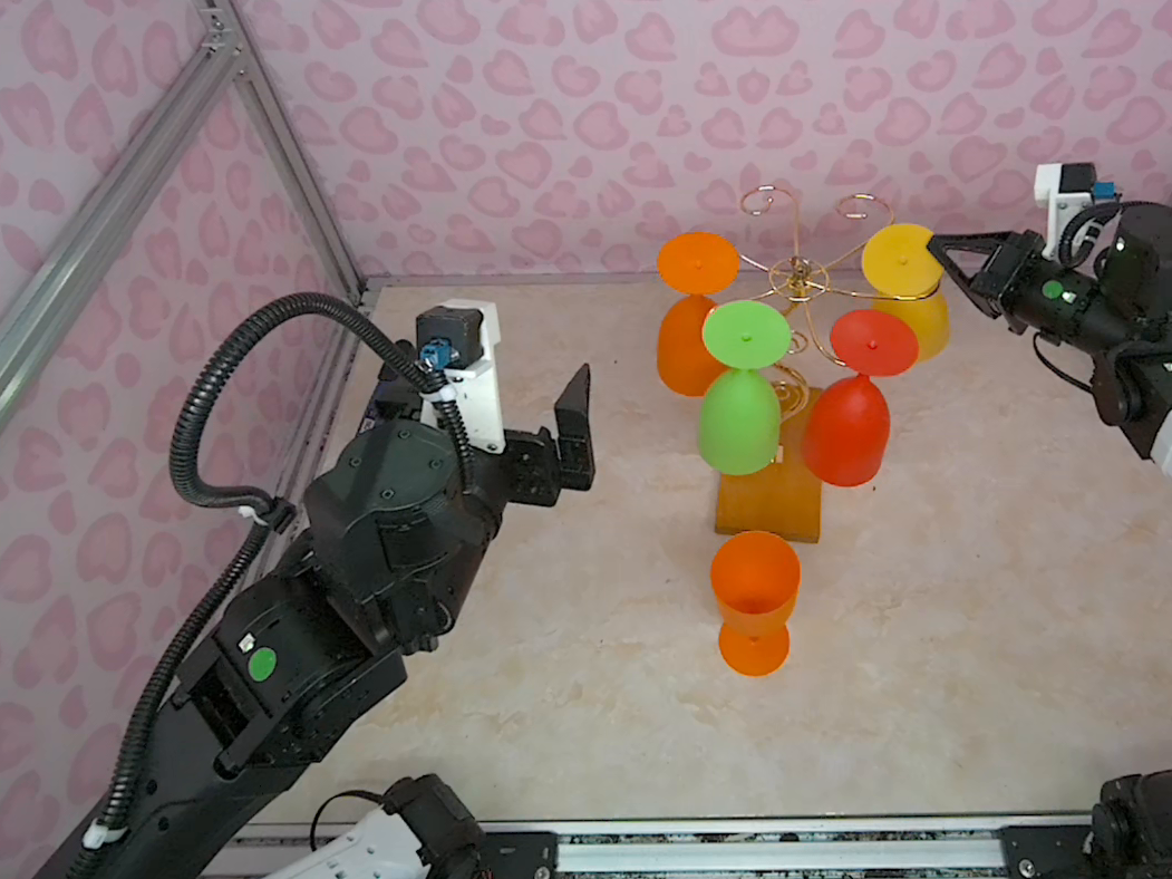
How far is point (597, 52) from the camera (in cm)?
99.7
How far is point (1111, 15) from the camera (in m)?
0.965
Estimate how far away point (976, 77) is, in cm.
102.4
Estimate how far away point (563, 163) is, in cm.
111.4
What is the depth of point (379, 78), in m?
1.015
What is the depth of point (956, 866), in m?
0.764
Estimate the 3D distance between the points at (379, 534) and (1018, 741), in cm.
70.2
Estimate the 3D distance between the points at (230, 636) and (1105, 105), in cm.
107.8
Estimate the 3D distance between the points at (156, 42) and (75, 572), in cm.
52.2
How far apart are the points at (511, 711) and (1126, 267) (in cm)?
70.3
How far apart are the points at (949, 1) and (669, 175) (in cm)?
40.5
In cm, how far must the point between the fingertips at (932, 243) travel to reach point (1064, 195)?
11.8
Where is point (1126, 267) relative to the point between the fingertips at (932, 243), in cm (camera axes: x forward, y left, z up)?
-16.0, -9.8, -3.7
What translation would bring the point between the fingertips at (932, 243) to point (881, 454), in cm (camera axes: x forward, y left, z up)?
4.0, 3.9, -19.9
